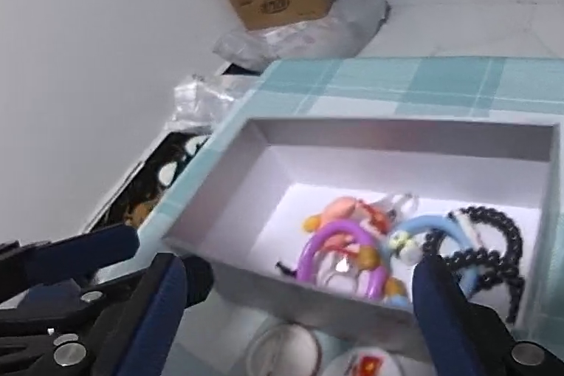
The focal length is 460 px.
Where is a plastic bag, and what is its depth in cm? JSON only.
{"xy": [356, 15], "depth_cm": 116.4}
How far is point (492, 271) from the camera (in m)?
0.19
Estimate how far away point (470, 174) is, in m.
0.22
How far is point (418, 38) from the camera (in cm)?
113.4
